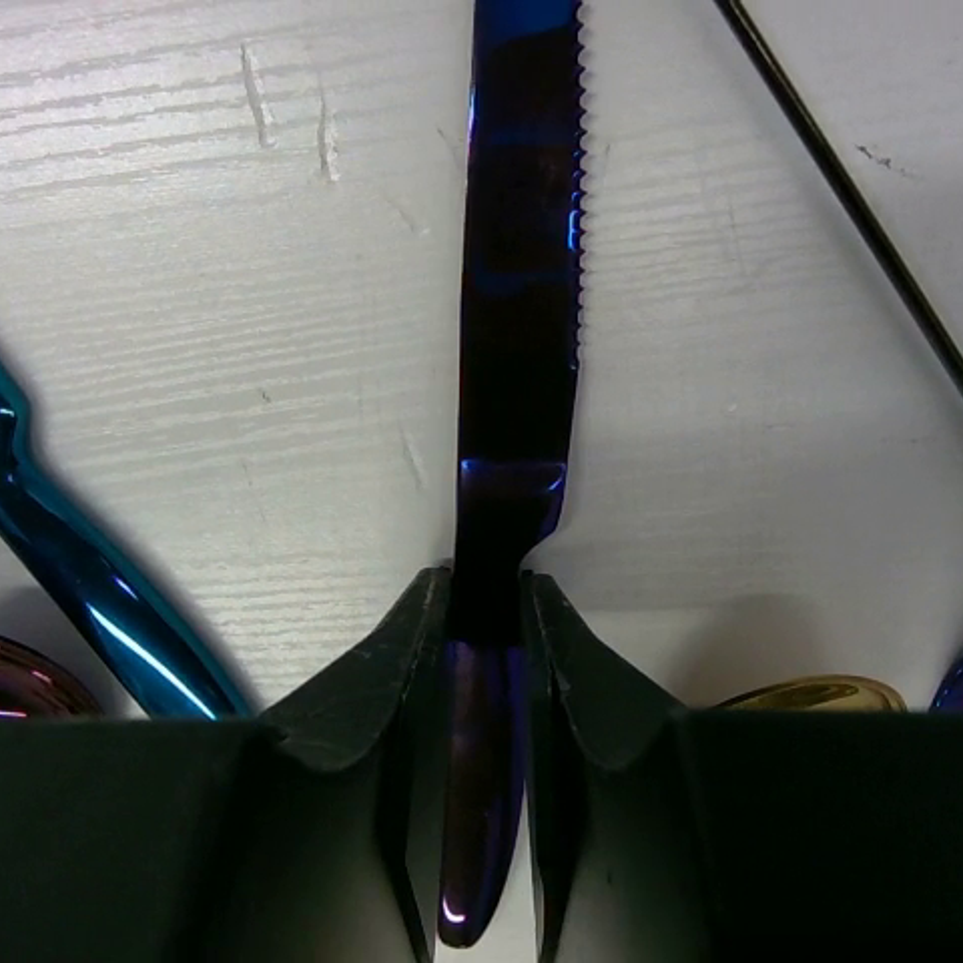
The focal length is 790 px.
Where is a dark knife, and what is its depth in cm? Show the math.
Position in the image: (520, 281)
Opposite edges: (458, 471), (564, 475)
Apparent size = sqrt((564 - 458)^2 + (475 - 471)^2) = 106 px
Real size: about 1.9 cm
Depth = focal length * real size / apparent size = 790 * 1.9 / 106 = 14.2 cm
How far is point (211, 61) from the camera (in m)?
0.12
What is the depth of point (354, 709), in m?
0.08
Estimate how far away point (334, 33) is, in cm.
12.2
